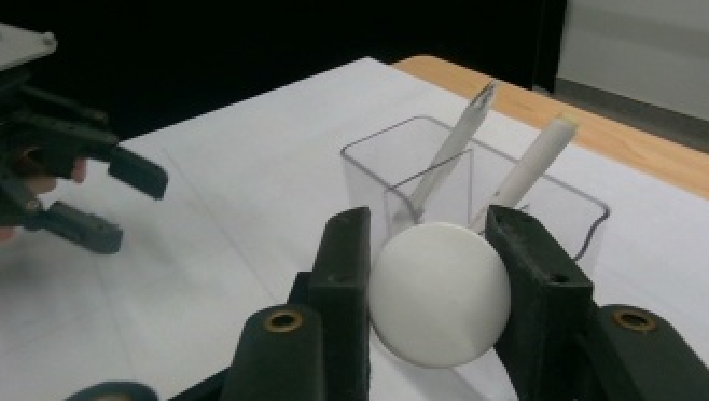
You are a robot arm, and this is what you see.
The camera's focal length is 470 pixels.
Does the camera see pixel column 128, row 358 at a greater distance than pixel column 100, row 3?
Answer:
No.
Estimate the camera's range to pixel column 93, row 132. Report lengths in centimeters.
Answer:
Somewhere near 32.4 cm.
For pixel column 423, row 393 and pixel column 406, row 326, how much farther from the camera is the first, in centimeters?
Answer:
Pixel column 423, row 393 is farther by 15.8 cm.
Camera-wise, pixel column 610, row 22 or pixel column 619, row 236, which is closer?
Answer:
Pixel column 619, row 236, I think.
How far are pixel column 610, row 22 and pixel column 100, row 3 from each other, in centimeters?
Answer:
Somewhere around 156.8 cm.
